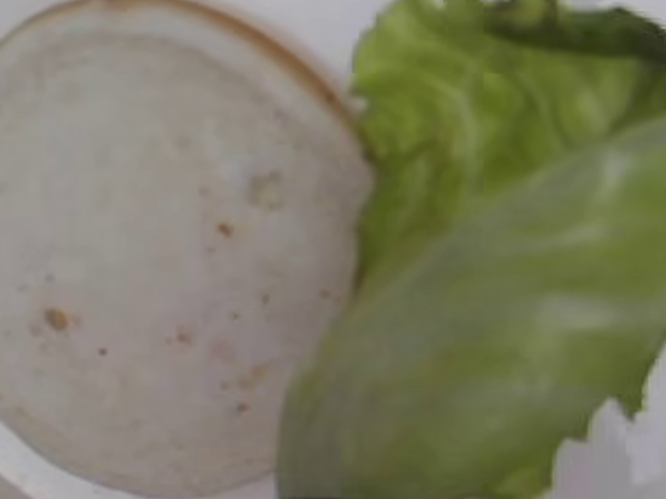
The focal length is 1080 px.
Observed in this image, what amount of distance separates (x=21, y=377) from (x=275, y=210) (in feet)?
0.202

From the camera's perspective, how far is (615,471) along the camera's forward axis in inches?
8.22

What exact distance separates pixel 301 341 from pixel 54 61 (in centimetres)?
6.6

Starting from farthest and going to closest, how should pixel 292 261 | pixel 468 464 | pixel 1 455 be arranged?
1. pixel 1 455
2. pixel 292 261
3. pixel 468 464

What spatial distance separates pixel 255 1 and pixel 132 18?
0.075 feet

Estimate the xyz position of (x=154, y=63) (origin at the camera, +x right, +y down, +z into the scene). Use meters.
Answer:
(-0.031, -0.032, 0.190)

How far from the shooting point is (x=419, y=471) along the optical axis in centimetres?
11.2

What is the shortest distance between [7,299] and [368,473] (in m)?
0.115

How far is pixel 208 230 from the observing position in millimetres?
196

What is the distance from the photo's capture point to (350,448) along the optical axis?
114 mm

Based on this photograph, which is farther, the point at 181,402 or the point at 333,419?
the point at 181,402

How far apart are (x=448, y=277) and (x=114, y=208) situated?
0.097 m

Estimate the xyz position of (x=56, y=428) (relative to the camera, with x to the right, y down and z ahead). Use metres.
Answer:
(-0.054, 0.035, 0.211)

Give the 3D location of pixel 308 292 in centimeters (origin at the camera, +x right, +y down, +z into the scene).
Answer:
(-0.4, 0.8, 19.5)

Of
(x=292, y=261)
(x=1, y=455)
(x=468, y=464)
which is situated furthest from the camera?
(x=1, y=455)

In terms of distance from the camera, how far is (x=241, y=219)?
0.636ft

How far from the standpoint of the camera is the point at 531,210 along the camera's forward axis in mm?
117

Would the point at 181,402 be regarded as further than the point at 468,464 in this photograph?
Yes

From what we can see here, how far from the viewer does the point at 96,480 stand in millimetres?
213

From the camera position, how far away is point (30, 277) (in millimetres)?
204

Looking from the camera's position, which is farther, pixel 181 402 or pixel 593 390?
pixel 181 402

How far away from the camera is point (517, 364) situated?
0.368 ft

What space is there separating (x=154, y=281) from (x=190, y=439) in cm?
3.2
